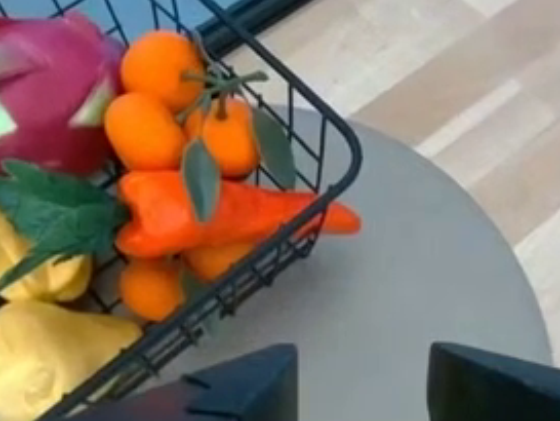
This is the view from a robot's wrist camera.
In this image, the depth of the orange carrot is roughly 302 mm.
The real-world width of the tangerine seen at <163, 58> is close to 41 mm.
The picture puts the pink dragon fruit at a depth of 311 mm.
